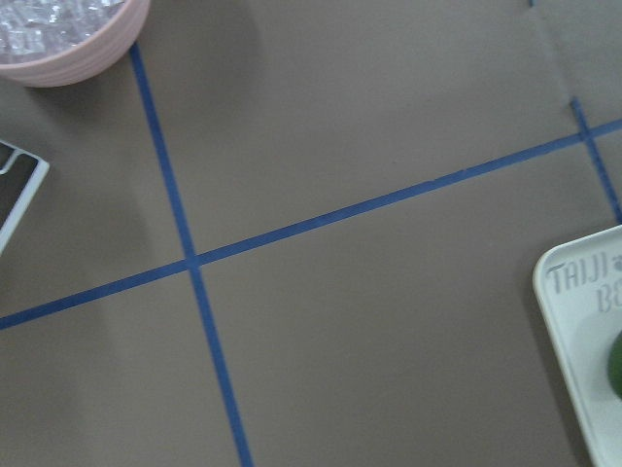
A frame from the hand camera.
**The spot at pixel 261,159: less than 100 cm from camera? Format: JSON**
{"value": true}

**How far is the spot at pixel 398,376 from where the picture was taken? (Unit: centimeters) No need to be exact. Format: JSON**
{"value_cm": 40}

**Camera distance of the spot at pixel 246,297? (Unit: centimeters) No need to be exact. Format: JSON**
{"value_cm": 40}

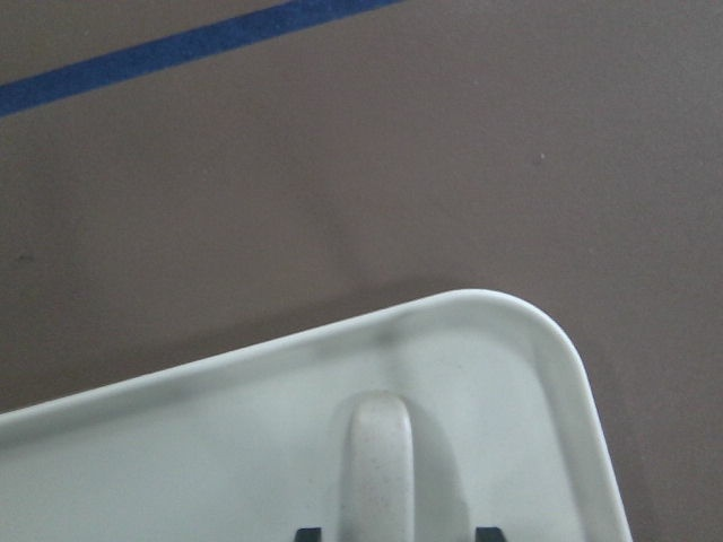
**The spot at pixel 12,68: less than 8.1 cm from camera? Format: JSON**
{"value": false}

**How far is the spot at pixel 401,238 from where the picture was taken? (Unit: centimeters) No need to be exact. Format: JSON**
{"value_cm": 17}

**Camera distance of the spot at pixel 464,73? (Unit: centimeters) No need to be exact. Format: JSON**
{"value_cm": 17}

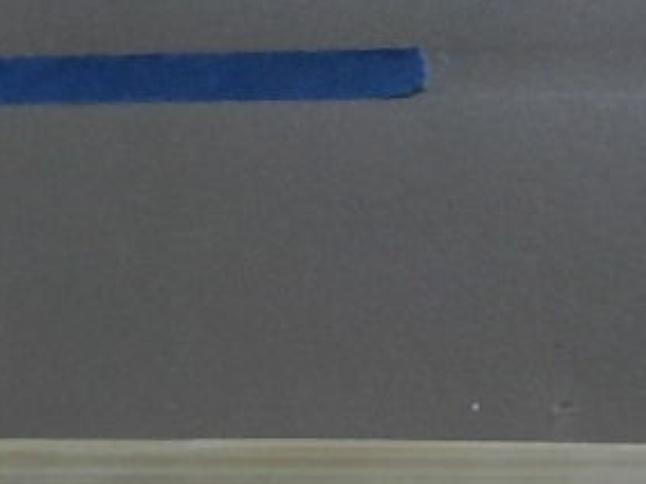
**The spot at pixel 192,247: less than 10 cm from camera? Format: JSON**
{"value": false}

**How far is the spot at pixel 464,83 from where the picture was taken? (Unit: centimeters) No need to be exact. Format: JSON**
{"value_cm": 20}

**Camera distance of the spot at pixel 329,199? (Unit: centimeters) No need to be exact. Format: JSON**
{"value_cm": 20}

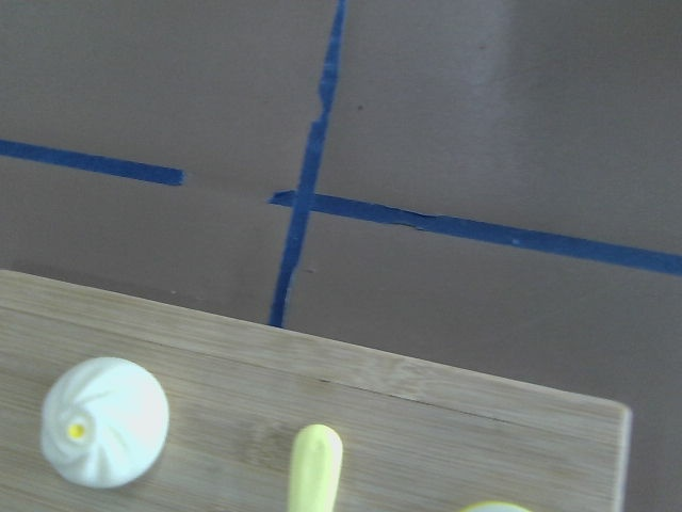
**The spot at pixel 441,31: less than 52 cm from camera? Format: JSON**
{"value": true}

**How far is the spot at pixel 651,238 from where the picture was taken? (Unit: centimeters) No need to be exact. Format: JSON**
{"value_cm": 24}

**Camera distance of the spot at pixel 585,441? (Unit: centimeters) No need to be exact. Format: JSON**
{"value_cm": 22}

